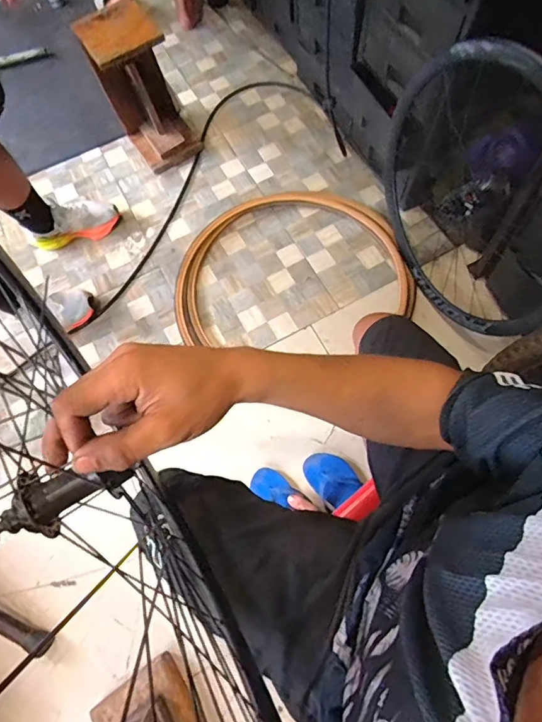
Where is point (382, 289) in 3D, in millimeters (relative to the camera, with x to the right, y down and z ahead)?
(317, -203, 1284)

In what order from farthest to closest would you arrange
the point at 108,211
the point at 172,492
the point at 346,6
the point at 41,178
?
1. the point at 41,178
2. the point at 108,211
3. the point at 346,6
4. the point at 172,492

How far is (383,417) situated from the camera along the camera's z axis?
414 millimetres

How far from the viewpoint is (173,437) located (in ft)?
1.021

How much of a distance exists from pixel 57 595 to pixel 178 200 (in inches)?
44.75

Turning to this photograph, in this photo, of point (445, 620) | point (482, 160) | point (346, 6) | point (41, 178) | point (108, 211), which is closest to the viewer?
point (445, 620)

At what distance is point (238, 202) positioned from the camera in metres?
1.465

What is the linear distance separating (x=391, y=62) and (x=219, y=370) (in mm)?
1161

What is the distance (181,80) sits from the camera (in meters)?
1.649

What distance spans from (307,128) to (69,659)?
165.2 centimetres

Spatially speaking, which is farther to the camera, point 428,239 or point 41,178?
point 41,178

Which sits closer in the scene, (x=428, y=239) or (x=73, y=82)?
(x=428, y=239)

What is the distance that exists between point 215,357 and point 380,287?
1.032 meters

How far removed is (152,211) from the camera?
4.916ft

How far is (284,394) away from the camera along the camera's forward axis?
0.366 meters

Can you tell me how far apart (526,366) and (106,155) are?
1464 mm

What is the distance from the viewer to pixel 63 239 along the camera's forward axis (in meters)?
1.415

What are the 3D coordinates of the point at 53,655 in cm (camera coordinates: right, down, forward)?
(-48.0, 65.0, 108.0)

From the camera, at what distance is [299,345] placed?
1.259m

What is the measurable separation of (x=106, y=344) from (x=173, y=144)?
2.350ft

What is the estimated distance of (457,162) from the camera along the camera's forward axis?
3.657 feet

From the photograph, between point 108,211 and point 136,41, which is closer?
point 136,41

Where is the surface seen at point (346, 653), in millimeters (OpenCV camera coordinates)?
(82, 312, 509)
